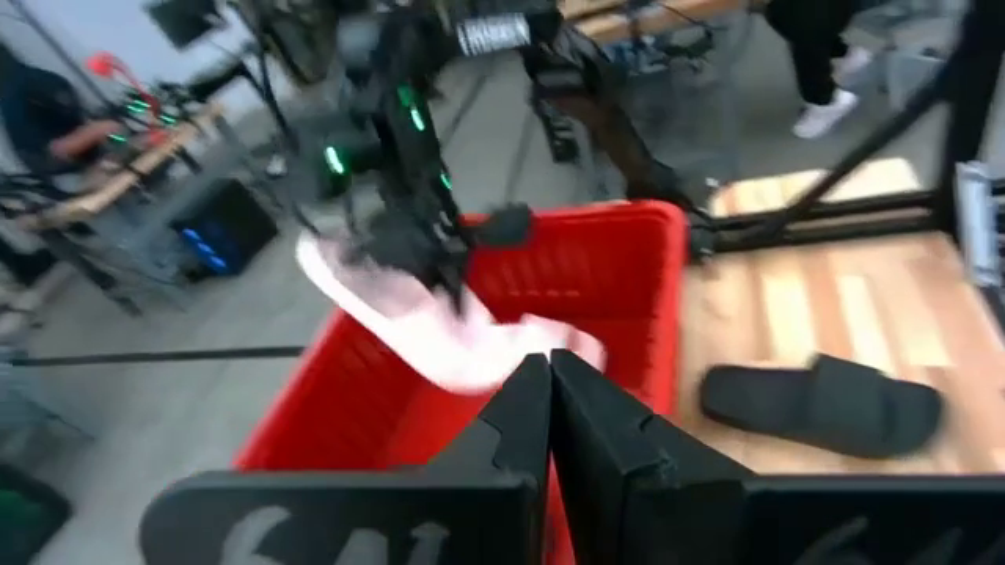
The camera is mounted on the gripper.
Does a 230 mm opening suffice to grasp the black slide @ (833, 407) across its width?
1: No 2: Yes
2

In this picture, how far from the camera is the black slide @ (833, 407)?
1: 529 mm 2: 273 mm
1

